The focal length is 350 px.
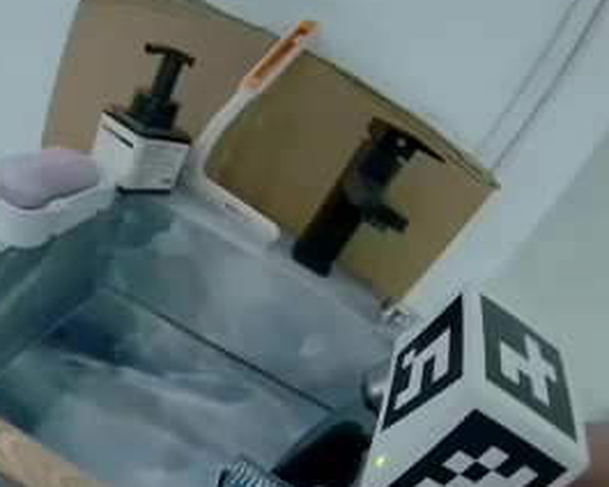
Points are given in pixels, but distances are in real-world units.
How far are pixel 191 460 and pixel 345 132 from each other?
407 mm

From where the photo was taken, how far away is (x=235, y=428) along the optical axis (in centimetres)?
30.9

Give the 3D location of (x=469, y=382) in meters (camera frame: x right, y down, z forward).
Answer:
(0.055, 0.042, 0.105)

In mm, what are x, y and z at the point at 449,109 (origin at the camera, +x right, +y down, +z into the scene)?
(188, -177, 455)

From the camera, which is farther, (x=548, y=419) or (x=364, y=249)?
(x=364, y=249)

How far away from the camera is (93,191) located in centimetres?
24.0

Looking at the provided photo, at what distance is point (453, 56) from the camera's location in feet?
1.428

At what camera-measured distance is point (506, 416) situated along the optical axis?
0.101 meters

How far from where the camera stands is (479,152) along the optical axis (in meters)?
0.470

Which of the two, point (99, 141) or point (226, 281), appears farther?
point (226, 281)

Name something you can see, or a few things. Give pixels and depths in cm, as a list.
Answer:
- black tap (361, 203): 27.5 cm
- sponge (37, 194): 19.8 cm
- handle (28, 462): 12.3 cm

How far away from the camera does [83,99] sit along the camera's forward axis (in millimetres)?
447

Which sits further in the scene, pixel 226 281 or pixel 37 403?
pixel 226 281

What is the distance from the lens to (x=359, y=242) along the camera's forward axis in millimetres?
485

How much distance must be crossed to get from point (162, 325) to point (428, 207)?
1.214ft

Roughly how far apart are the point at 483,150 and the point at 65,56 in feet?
1.953

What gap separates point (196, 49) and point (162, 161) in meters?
0.199

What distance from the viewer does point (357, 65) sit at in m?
0.444
